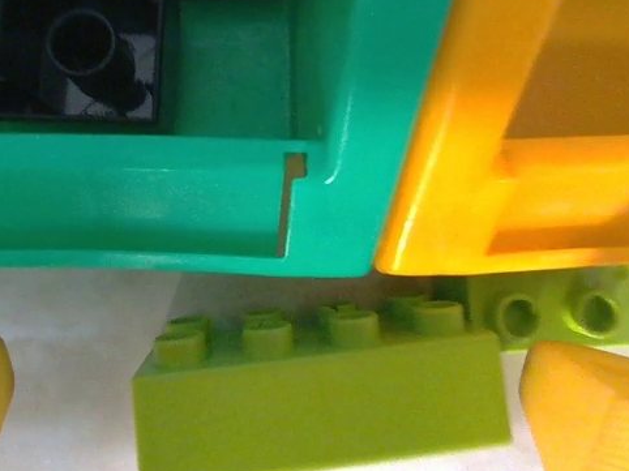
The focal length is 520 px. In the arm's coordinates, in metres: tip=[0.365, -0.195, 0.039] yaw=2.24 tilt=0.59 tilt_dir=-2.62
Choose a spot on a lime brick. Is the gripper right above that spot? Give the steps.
Lime brick: at (322, 395)
Where the gripper would land: (265, 365)
Gap right in the image ~ 0.009 m
Gap up in the image ~ -0.003 m
Image right, in the arm's axes = (cos(yaw), sin(yaw)) = (cos(2.24), sin(2.24)) = (-0.620, 0.784)
Image up, in the arm's axes = (-sin(yaw), cos(yaw)) = (-0.784, -0.620)
Move = gap right * image right + gap up * image up = 0.009 * (-0.620, 0.784) + (-0.003) * (-0.784, -0.620) = (-0.003, 0.009) m
Target = tip + move = (0.365, -0.195) + (-0.003, 0.009) = (0.362, -0.186) m
Distance to move = sqrt((-0.003)**2 + 0.009**2) = 0.009 m
Lined up (within 0.02 m)? 0.009 < 0.02, so yes
